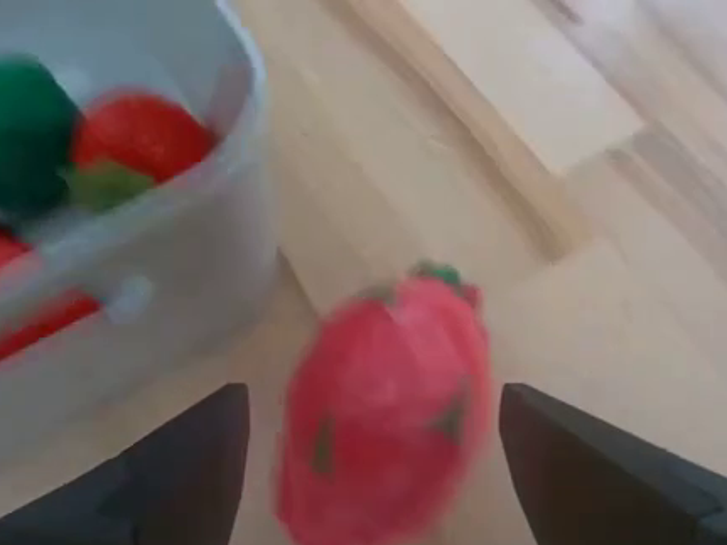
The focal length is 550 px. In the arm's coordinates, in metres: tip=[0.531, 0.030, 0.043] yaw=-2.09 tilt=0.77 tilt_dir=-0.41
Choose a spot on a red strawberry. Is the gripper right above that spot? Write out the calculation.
Red strawberry: at (383, 426)
Going straight down, the gripper lands at: (385, 399)
Offset right in the image ≈ -0.001 m
Offset up in the image ≈ -0.005 m
Image right, in the arm's axes = (cos(yaw), sin(yaw)) = (cos(-2.09), sin(-2.09)) = (-0.496, -0.868)
Image up, in the arm's axes = (-sin(yaw), cos(yaw)) = (0.868, -0.496)
Move = offset right · image right + offset up · image up = -0.001 · (-0.496, -0.868) + (-0.005) · (0.868, -0.496) = (-0.004, 0.003) m
Target = tip + move = (0.531, 0.030) + (-0.004, 0.003) = (0.527, 0.033) m
Length of the move = √((-0.004)² + 0.003²) = 0.005 m
Lined up (within 0.02 m)? 0.005 < 0.02, so yes
